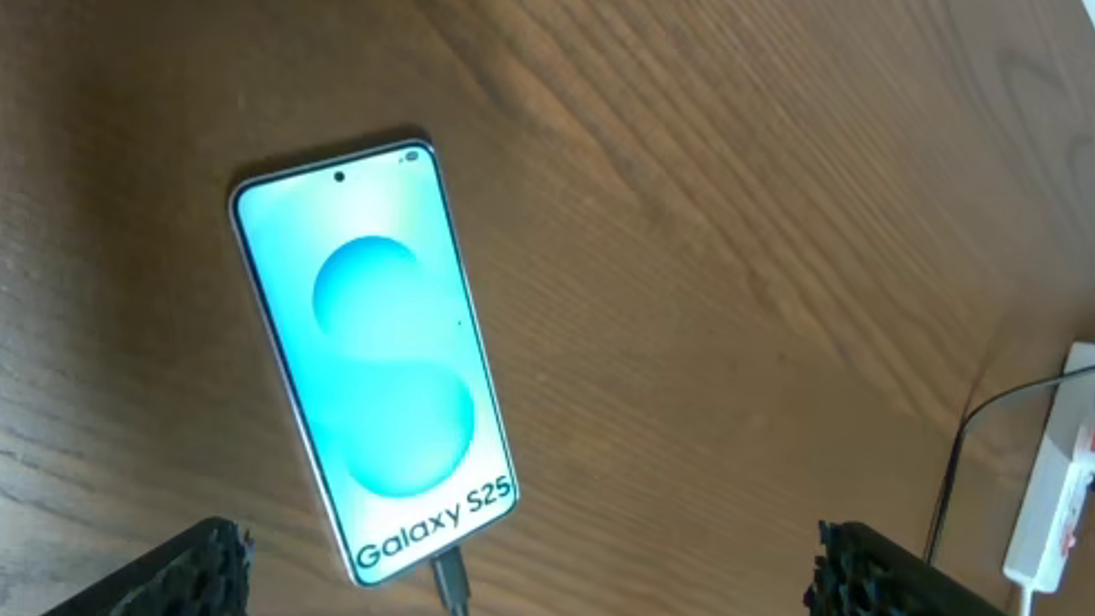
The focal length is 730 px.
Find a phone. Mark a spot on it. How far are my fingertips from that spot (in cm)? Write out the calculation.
Where the fingertips would meet: at (521, 564), depth ≈ 9.5 cm
Phone: at (341, 219), depth ≈ 22.9 cm
Forward = object depth - fingertip depth = 22.9 - 9.5 = 13.4 cm
Right of the fingertips ≈ -5.8 cm
Down from the fingertips ≈ -6.2 cm
Total distance = sqrt(forward^2 + right^2 + down^2) = sqrt(13.4^2 + (-5.8)^2 + (-6.2)^2) = 15.9 cm
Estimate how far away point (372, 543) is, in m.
0.251
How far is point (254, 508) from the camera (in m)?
0.233
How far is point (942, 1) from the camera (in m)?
0.425
